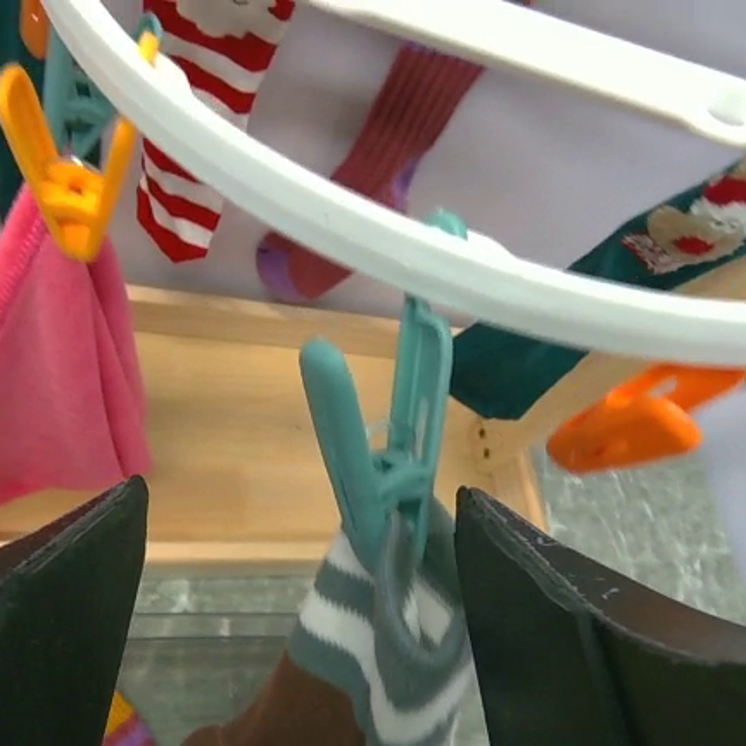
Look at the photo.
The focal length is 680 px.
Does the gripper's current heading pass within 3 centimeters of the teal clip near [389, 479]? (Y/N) Y
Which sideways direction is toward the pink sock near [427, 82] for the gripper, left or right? right
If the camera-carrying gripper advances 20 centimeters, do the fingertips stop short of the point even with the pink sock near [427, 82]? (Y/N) Y
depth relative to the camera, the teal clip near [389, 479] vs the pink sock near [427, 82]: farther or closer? closer
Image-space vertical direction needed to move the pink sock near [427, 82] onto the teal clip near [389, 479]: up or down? down
